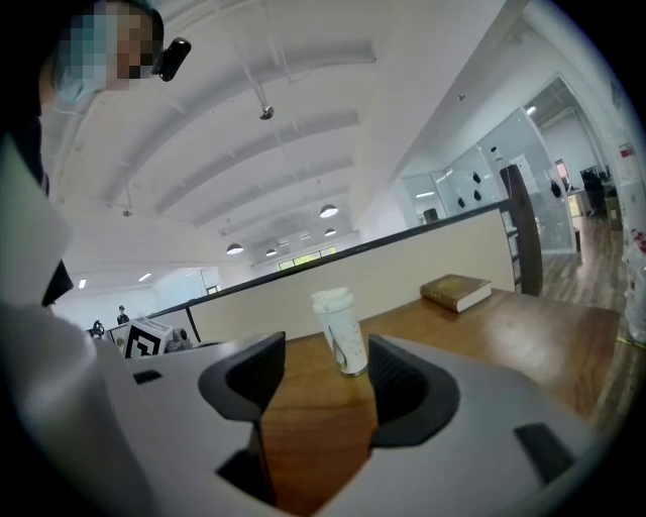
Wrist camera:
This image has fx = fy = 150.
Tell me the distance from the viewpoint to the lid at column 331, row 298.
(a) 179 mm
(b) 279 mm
(b)
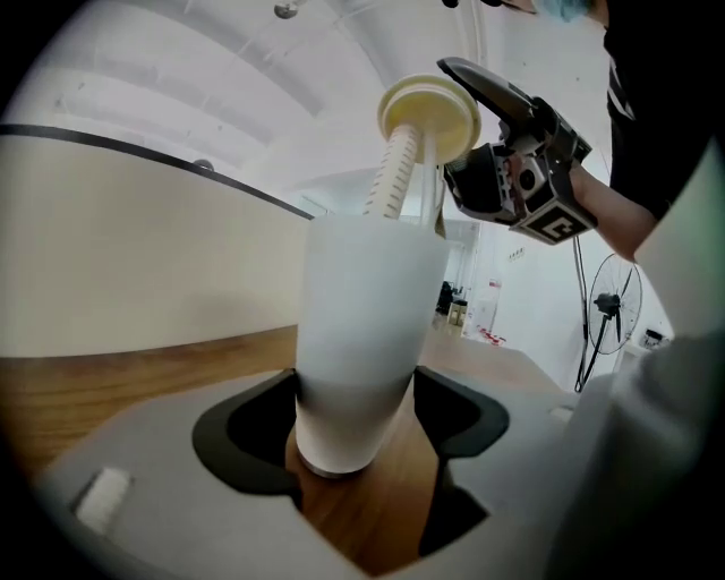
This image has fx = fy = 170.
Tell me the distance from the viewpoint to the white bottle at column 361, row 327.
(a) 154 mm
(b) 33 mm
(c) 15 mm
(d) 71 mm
(d)
